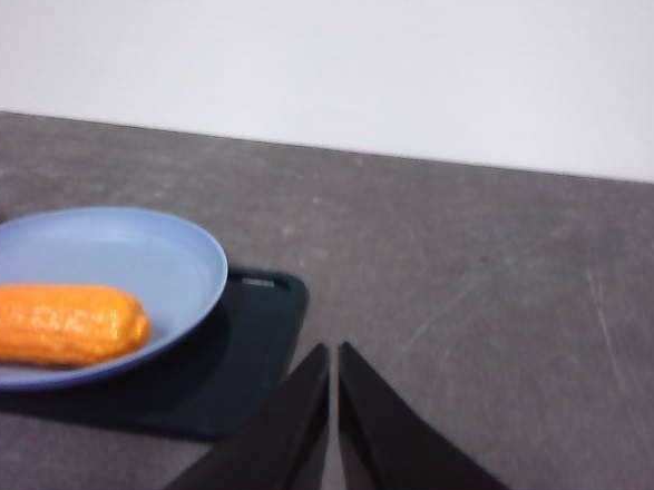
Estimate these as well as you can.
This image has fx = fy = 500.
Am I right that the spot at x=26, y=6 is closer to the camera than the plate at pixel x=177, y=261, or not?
nope

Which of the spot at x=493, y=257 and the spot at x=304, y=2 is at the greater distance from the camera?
the spot at x=304, y=2

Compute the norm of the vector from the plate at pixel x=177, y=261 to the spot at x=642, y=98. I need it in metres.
~0.613 m

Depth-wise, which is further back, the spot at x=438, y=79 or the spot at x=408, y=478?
the spot at x=438, y=79

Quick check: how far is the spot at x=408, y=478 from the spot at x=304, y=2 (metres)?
~0.669 m

